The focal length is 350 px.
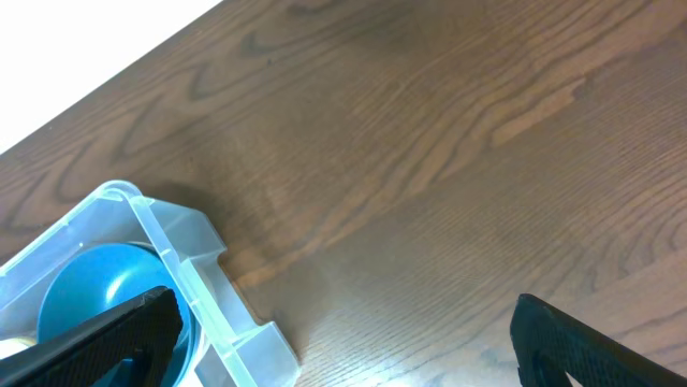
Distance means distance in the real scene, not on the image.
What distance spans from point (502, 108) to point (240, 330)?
0.379m

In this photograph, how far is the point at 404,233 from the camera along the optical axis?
15.59 inches

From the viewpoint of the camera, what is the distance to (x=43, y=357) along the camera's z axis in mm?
63

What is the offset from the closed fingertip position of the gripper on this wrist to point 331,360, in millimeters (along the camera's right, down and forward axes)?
(-10, 159, 305)

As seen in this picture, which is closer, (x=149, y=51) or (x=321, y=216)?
(x=321, y=216)

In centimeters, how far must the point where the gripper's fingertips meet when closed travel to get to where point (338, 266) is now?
31.6

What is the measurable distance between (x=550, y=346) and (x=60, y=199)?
60.1 cm

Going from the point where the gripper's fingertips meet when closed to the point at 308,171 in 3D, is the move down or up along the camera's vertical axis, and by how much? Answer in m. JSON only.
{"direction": "up", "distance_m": 0.060}

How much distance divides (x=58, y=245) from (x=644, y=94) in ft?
2.035

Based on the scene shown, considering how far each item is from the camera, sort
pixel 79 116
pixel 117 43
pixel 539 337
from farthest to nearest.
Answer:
pixel 79 116
pixel 117 43
pixel 539 337

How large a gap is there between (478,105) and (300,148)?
0.698 ft

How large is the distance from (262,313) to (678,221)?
45.5cm

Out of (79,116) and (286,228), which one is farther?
(79,116)

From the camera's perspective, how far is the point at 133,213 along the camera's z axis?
1.180ft

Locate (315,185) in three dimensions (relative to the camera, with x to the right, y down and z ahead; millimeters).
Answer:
(-30, -8, 420)

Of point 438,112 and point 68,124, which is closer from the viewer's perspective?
point 438,112

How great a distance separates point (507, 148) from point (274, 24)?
1.062 ft

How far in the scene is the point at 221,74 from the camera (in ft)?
1.492

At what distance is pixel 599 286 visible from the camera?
0.355 m

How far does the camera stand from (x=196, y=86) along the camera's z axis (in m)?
0.460

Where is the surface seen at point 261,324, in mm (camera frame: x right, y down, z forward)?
(-95, 159, 418)

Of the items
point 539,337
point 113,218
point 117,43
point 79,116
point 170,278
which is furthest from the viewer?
point 79,116

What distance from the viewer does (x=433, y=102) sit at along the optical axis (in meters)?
0.402

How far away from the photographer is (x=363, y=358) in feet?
1.291

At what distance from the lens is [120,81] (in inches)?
18.98

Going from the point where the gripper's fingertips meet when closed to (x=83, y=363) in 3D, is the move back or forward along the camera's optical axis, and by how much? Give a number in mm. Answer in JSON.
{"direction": "back", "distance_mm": 29}

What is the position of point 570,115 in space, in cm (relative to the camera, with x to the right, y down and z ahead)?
(24.9, -8.3, 37.3)
